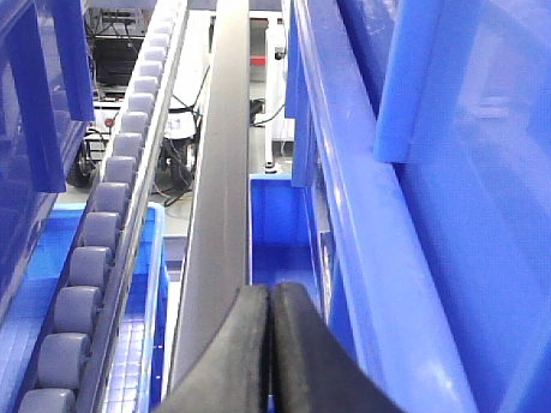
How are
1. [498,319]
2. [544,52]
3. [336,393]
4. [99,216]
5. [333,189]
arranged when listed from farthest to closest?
[99,216]
[333,189]
[498,319]
[544,52]
[336,393]

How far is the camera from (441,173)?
0.161m

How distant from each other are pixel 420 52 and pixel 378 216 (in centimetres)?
4.8

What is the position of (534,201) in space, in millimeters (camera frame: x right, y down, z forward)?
(53, -1, 124)

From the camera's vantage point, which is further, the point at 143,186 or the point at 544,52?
the point at 143,186

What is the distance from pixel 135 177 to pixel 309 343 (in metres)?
0.377

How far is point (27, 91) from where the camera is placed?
0.348m

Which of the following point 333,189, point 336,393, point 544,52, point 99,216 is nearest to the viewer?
point 336,393

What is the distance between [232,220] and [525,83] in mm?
306

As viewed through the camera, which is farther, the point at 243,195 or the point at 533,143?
the point at 243,195

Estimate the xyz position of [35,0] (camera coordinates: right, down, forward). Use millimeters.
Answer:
(-136, -117, 333)

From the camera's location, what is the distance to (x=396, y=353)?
13.0cm

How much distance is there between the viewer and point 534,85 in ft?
0.374

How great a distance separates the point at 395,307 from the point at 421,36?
76 millimetres

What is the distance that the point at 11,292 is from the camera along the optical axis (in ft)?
1.185

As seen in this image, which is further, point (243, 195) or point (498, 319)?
point (243, 195)

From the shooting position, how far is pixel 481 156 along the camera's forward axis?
13.5 centimetres

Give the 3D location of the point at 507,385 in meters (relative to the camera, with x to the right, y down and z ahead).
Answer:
(0.049, 0.038, 0.128)

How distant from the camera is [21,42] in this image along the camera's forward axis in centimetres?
32.6

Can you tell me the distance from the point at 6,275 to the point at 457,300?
0.285 metres

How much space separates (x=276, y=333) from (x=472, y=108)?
3.03 inches

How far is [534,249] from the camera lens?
5.00 inches

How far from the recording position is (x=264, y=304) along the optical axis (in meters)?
0.106
